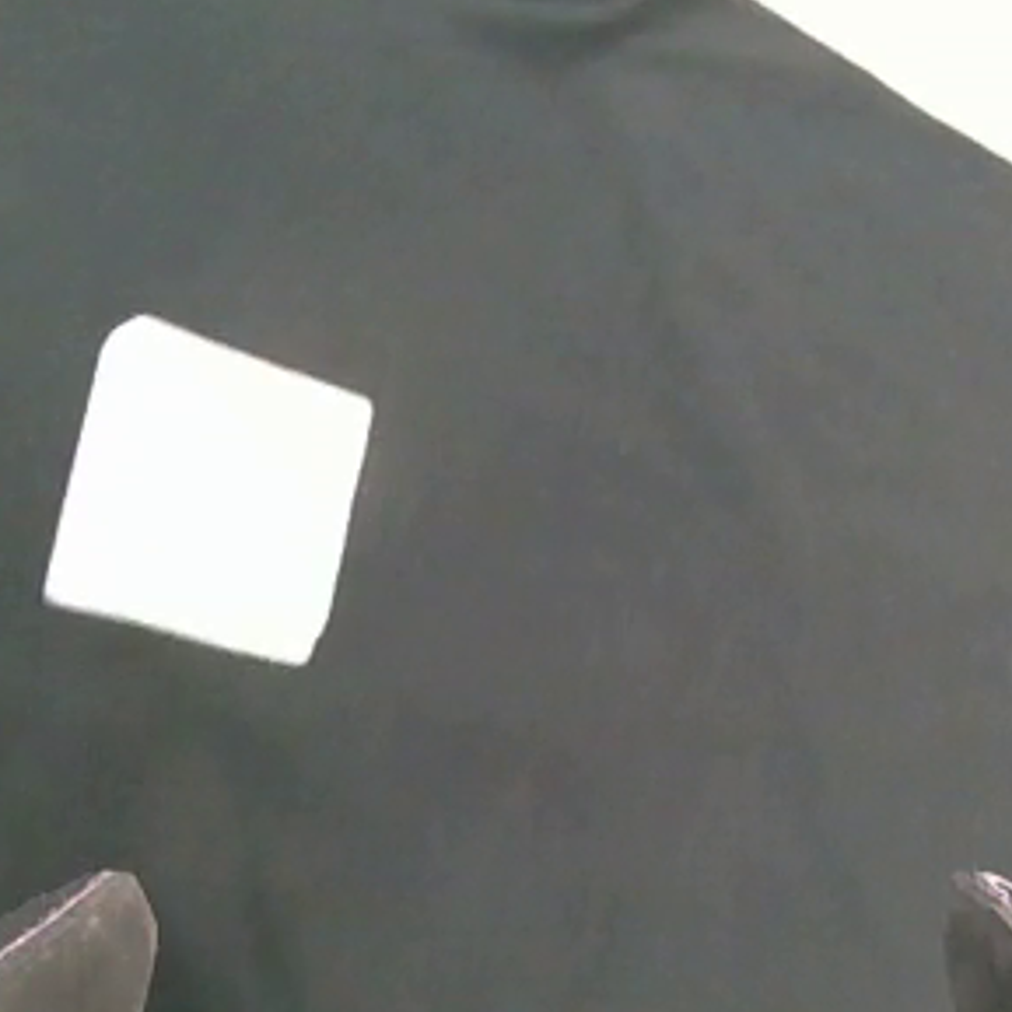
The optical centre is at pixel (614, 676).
1. Report x, y, z in cm for the small white square label, relative to the camera, with axes x right, y up, z backward.
(-7.5, 3.8, -25.6)
